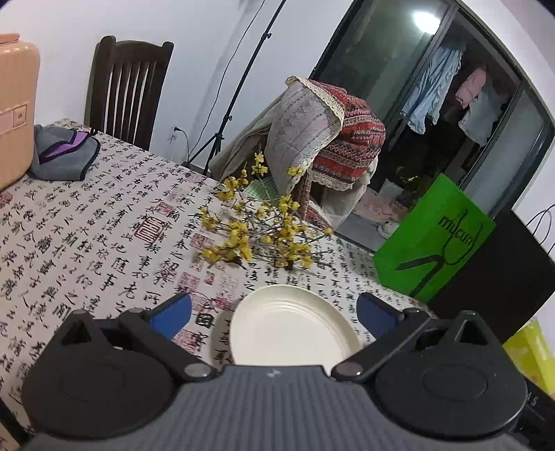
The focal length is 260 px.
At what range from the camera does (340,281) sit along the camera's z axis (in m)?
0.50

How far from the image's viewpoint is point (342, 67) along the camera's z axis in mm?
1572

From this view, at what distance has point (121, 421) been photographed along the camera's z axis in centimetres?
3.5

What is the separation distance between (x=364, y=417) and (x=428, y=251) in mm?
563

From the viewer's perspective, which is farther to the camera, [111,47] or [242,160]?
[242,160]

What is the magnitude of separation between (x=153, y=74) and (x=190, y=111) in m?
0.73

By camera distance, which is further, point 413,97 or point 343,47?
point 413,97

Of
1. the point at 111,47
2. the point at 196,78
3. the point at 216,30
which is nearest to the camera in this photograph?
the point at 111,47

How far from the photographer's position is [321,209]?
3.897 feet

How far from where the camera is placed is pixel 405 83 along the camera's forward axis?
5.155 ft

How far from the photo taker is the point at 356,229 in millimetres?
2755

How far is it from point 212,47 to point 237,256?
4.704ft

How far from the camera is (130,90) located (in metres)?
0.72

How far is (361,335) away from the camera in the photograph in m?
0.41

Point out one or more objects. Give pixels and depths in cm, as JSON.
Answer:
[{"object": "cream plate", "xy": [291, 326], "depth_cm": 36.5}, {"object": "calligraphy tablecloth", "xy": [104, 221], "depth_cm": 34.3}]

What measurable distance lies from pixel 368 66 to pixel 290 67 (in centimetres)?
61.8

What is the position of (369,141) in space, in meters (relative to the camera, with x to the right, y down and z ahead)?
(0.400, -0.380, 0.999)

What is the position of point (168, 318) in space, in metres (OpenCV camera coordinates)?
(-0.049, 0.040, 0.107)
